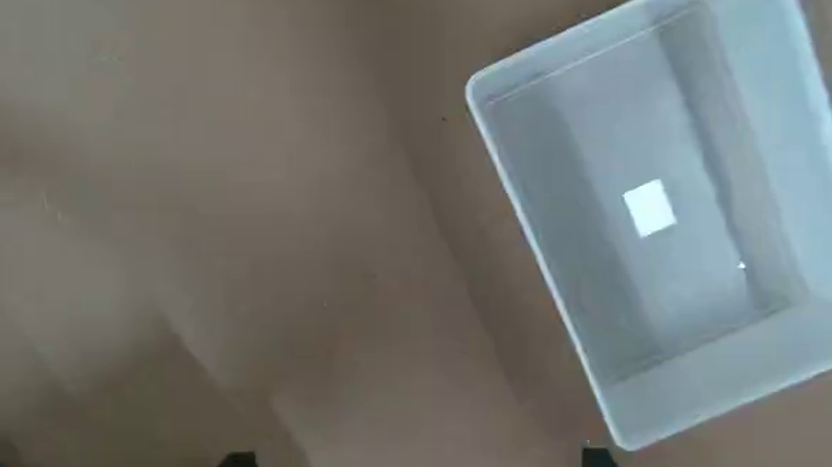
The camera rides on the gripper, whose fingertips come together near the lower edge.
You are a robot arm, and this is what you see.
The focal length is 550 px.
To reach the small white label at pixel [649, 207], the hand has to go right.
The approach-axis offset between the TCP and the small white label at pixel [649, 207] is 14.1 inches.
